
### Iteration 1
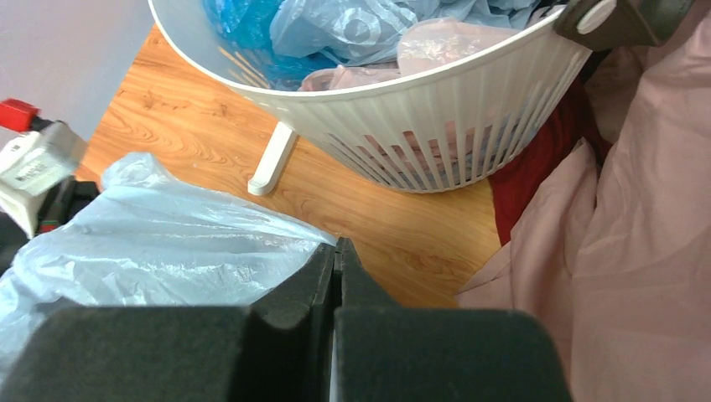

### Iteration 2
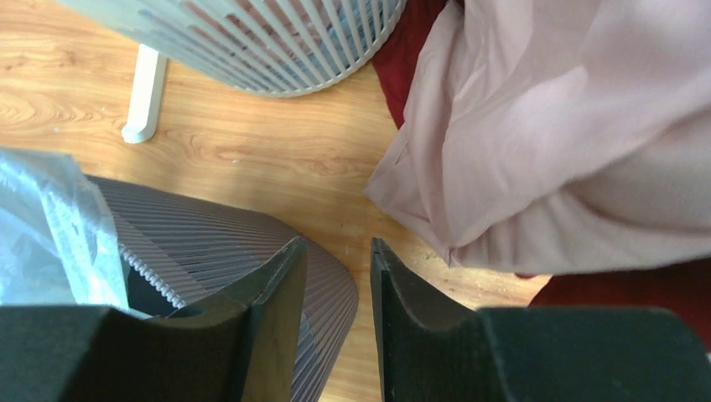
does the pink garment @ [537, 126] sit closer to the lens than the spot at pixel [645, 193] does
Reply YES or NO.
NO
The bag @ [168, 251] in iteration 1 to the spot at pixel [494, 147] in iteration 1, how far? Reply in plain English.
I get 26.5 cm.
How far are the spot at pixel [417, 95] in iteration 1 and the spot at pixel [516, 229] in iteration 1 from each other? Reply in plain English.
Estimated: 28.2 cm.
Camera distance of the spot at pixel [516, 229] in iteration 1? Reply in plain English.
The depth is 40.6 cm.
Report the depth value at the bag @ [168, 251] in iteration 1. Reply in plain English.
Approximately 16.5 cm.
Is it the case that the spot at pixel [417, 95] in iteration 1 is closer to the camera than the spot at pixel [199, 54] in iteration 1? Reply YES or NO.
YES
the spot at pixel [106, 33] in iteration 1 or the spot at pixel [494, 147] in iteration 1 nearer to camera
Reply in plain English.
Going with the spot at pixel [494, 147] in iteration 1.
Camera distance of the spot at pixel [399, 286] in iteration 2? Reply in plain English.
Close to 9.2 cm.
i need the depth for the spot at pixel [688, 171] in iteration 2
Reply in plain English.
Roughly 6.3 cm.
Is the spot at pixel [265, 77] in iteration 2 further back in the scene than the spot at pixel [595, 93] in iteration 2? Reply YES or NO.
YES
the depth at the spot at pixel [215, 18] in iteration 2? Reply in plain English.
Roughly 22.1 cm.
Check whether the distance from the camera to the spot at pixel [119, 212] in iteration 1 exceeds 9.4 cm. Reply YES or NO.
YES
